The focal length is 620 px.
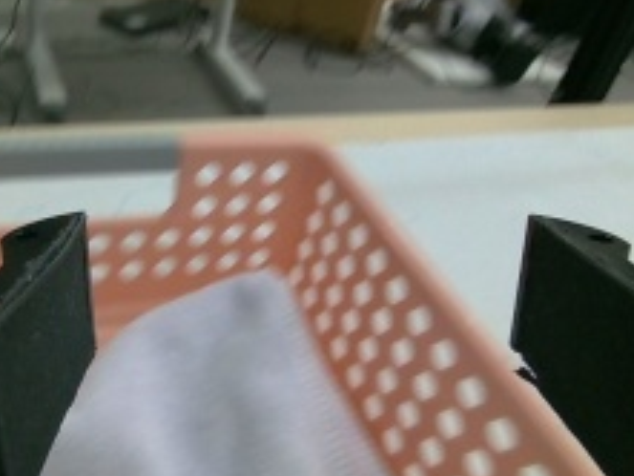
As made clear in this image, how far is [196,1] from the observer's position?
2.32 metres

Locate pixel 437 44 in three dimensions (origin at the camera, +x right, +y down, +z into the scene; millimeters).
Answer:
(486, -801, 2622)

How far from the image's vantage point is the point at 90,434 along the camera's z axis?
22.4 centimetres

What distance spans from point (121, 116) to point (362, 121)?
1.29 metres

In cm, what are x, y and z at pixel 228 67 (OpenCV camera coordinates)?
(-28.2, -53.5, 191.8)

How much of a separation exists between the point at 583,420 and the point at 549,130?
0.52m

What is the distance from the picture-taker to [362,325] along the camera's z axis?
0.832 ft

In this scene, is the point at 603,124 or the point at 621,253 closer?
the point at 621,253

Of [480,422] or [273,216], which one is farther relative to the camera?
[273,216]

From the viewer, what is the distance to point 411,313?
227mm

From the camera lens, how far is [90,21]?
6.939 ft

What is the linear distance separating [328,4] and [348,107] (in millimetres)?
554

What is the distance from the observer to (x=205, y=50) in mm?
2083

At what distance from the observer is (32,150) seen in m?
0.22

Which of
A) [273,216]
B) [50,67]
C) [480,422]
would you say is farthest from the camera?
[50,67]

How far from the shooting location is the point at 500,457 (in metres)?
0.19

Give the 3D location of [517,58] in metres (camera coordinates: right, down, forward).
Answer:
(0.755, -0.687, 2.462)

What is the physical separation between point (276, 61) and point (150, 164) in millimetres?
2040

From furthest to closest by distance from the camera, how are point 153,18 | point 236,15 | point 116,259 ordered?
point 236,15 > point 153,18 > point 116,259

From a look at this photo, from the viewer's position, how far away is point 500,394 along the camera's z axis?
0.628 ft

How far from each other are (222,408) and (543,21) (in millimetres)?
3315

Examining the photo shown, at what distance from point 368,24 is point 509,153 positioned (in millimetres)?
1997

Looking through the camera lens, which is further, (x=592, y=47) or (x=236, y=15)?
(x=236, y=15)
